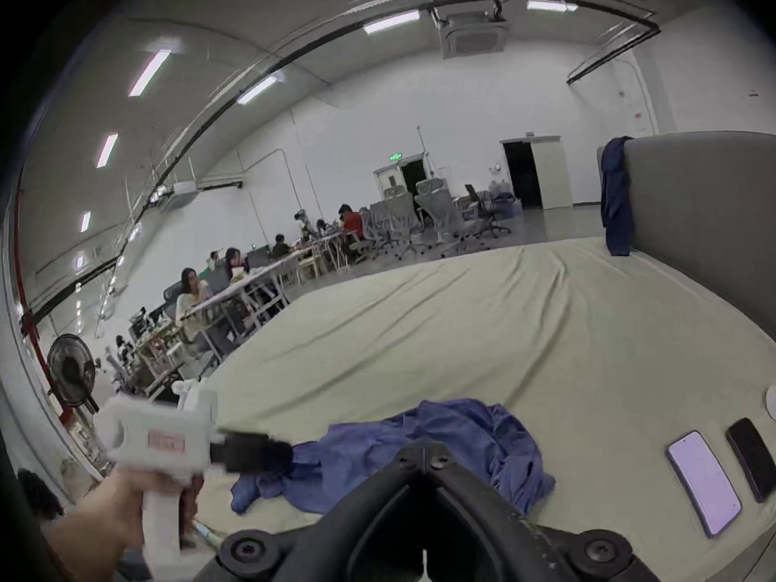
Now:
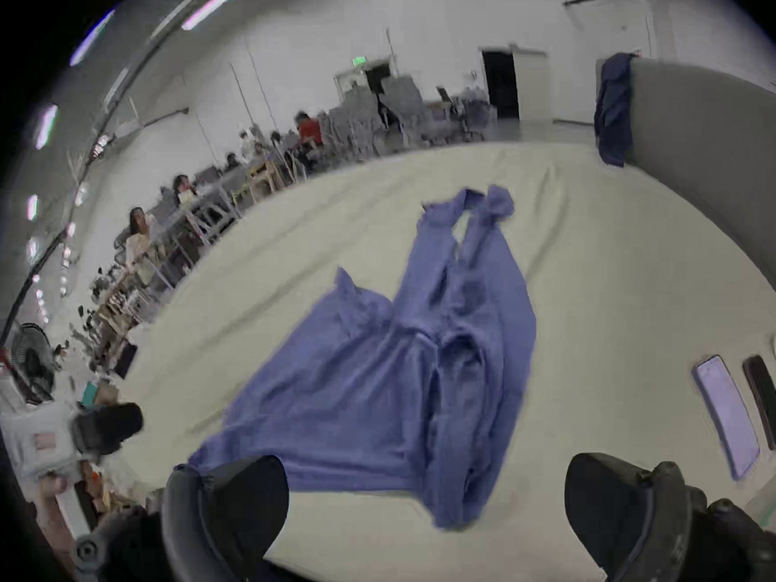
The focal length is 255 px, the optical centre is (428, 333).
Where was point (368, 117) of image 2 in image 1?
[406, 215]
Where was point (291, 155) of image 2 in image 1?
[335, 244]
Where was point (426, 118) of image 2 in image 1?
[457, 218]
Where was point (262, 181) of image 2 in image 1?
[308, 265]
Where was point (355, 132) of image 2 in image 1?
[394, 228]
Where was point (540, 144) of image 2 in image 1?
[555, 243]
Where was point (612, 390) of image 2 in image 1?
[587, 470]
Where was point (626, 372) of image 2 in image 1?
[602, 455]
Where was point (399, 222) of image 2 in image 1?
[428, 332]
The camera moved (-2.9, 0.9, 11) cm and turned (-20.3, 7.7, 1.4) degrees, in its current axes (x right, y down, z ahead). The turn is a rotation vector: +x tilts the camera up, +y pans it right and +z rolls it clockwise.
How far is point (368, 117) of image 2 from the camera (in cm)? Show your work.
In image 1: (406, 215)
Lens distortion: too large to triangulate
Estimated depth ~ 271.0 cm
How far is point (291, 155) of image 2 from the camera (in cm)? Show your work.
In image 1: (335, 244)
Lens distortion: too large to triangulate
Estimated depth ~ 362.9 cm
